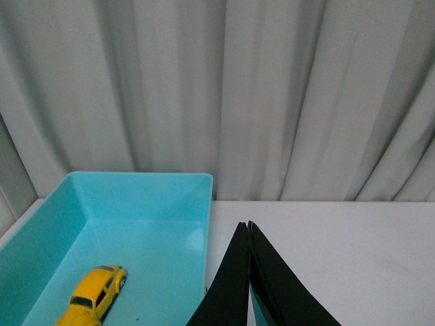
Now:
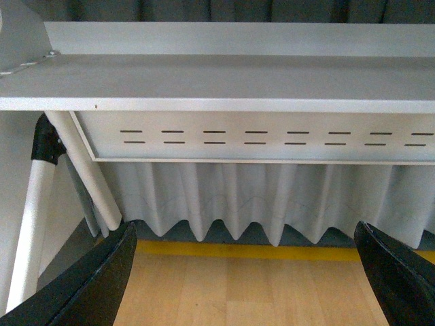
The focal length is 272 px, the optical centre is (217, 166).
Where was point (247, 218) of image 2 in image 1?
hidden
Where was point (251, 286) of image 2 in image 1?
hidden
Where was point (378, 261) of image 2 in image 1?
on the gripper
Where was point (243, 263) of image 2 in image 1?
hidden
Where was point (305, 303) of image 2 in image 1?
out of view
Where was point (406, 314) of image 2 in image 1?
on the gripper
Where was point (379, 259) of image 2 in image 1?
on the gripper
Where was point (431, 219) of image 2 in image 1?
out of view
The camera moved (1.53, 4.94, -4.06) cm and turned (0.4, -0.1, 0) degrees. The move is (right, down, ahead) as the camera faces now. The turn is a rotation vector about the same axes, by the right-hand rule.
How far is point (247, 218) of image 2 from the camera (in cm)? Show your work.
Same point in image 1: hidden, so can't triangulate
Estimated depth ≈ 76.9 cm
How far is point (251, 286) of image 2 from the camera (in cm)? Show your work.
Same point in image 1: hidden, so can't triangulate
Estimated depth ≈ 72.0 cm
